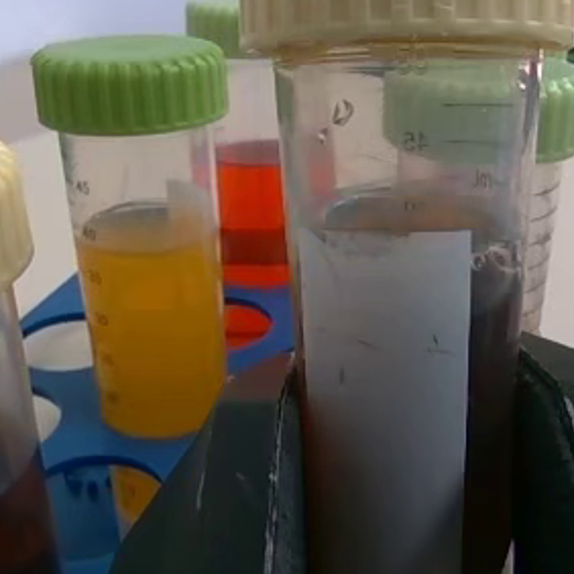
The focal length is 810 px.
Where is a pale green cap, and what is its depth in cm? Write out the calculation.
Location: (119, 84)
Opposite edges: (35, 92), (224, 79)
Span in the image = sqrt((224 - 35)^2 + (92 - 79)^2) = 189 px
Real span: about 3.3 cm
Distance from the camera = focal length * real span / span in the image = 810 * 3.3 / 189 = 14.1 cm
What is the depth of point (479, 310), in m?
0.075
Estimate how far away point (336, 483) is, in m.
0.080
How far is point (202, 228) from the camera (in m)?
0.158
